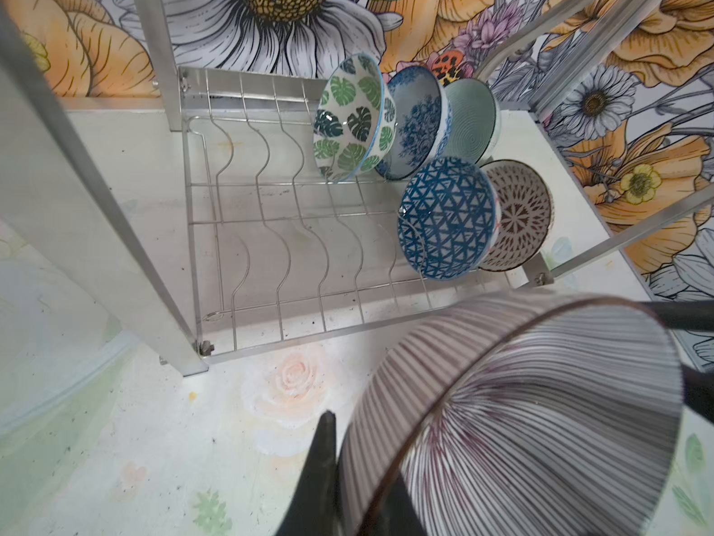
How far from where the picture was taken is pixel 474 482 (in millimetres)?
130

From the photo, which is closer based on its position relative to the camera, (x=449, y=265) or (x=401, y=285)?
(x=449, y=265)

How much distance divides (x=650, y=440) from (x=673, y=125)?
63.9 cm

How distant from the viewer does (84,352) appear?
248mm

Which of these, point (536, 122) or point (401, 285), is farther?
point (536, 122)

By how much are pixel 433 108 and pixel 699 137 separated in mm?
459

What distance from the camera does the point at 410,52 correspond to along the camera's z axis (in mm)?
456

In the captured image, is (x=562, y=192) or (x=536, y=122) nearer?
(x=562, y=192)

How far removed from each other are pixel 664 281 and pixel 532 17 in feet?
1.584

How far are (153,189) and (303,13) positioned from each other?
0.262 metres

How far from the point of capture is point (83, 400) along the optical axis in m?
0.237

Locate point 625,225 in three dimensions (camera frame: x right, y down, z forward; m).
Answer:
(0.510, -0.077, 0.587)

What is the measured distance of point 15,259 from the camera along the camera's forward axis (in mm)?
257

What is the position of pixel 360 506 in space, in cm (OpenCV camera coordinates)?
(0.1, 4.5, 6.3)

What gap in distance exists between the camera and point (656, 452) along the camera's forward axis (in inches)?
4.11

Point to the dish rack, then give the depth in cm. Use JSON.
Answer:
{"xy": [247, 87], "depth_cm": 34.7}

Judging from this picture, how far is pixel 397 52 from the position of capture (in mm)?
450

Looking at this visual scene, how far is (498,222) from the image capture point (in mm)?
271
